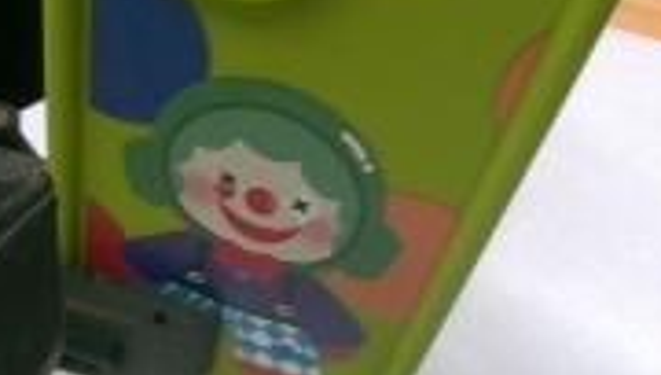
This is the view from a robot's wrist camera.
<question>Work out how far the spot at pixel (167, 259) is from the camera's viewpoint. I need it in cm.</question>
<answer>Around 15.1 centimetres.</answer>
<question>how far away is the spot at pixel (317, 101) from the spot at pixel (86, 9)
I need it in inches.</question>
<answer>Roughly 1.5 inches in a straight line.</answer>
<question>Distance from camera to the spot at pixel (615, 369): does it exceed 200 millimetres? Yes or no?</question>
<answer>yes</answer>
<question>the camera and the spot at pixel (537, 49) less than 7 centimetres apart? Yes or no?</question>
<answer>no</answer>
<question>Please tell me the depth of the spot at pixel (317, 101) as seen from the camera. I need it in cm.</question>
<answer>Looks like 11.7 centimetres.</answer>
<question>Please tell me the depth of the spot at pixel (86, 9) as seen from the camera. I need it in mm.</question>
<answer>I'd say 119 millimetres.</answer>
